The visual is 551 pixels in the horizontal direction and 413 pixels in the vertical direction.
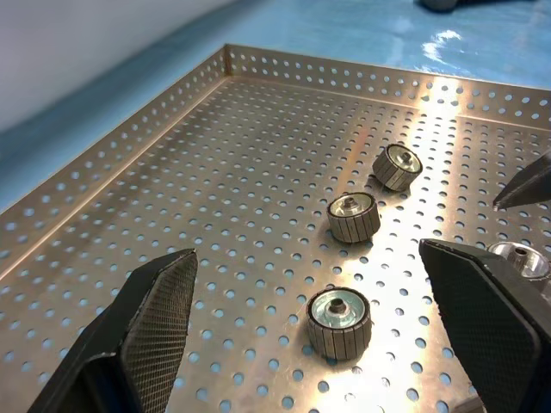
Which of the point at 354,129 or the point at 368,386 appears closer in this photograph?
the point at 368,386

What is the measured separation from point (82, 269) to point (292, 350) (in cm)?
17.0

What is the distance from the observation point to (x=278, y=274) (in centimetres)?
25.1

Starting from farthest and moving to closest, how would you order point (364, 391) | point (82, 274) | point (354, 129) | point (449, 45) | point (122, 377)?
point (449, 45) → point (354, 129) → point (82, 274) → point (364, 391) → point (122, 377)

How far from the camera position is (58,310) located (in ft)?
0.770

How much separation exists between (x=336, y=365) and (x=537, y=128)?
0.333 metres

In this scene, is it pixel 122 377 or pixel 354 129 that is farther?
pixel 354 129

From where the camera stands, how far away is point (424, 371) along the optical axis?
199 mm

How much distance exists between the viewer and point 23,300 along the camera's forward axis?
24.0 cm

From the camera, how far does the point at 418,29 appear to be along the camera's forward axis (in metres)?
0.587

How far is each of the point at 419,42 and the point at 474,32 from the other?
0.372 ft

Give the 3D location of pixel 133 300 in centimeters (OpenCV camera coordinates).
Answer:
(-3.0, 1.9, 7.1)

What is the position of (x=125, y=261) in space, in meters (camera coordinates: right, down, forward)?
(-0.117, 0.041, 0.261)

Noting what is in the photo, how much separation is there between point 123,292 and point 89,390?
0.020m

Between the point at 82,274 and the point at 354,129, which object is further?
the point at 354,129

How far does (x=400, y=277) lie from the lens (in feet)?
0.786

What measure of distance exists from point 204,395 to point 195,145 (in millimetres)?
239

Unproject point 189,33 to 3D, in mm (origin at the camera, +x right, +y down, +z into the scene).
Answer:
(-145, -293, 560)

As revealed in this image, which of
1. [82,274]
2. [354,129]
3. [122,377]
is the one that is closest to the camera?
[122,377]

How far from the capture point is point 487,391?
7.3 centimetres

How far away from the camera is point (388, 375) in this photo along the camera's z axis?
196mm

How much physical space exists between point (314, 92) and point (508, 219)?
256 mm

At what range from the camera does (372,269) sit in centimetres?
24.4
